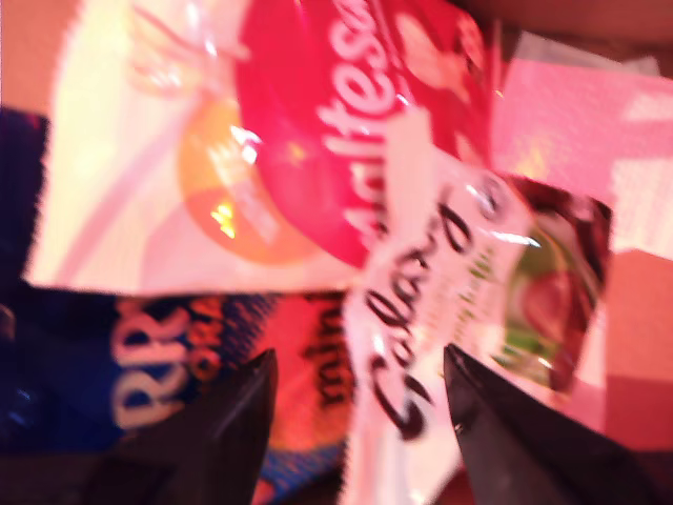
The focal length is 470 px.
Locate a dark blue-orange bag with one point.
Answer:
(158,367)

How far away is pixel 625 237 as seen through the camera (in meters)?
0.204

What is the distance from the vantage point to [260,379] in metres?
0.113

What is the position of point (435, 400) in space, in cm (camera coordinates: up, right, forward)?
(-4.3, 2.8, 14.4)

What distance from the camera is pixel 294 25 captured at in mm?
126

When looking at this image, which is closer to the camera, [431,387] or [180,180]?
[180,180]

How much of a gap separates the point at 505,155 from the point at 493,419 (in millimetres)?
141

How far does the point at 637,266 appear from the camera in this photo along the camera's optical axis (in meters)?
0.204

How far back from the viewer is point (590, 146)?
20.8 centimetres

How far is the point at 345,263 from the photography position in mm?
133

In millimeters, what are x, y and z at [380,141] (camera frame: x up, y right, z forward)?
(33, 10, 136)

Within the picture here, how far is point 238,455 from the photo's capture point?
0.100m

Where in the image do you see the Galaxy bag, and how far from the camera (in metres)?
[442,285], 0.144 metres

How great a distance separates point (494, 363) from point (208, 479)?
3.95 inches

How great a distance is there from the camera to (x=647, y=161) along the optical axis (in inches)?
8.13

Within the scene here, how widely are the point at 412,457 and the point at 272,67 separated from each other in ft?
0.378

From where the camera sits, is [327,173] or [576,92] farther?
[576,92]

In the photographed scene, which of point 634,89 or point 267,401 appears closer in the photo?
point 267,401

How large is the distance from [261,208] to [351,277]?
0.031m
